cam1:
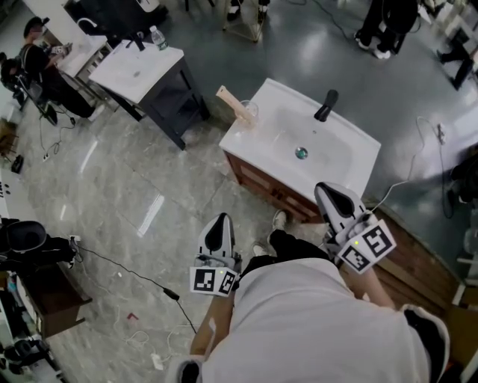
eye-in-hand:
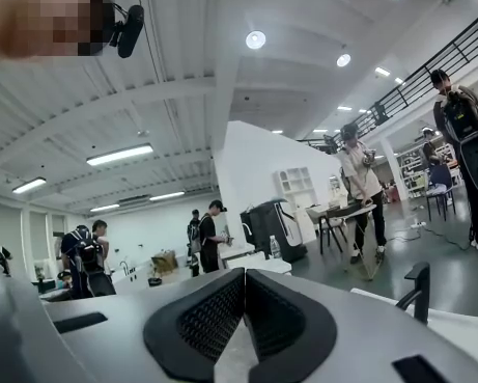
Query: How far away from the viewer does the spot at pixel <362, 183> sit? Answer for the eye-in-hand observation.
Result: 1.43 metres
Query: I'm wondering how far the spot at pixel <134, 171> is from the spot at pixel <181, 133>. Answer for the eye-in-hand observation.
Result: 1.44 metres
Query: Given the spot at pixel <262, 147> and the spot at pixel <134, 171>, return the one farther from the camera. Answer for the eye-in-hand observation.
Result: the spot at pixel <262, 147>
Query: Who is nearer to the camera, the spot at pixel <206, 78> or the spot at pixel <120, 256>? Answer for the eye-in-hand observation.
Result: the spot at pixel <206, 78>
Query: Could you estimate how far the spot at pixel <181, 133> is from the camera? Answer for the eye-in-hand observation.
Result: 2.52 metres
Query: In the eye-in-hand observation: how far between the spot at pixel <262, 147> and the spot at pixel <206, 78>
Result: 2.51 metres
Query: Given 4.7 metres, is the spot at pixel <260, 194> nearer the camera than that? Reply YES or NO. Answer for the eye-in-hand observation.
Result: YES
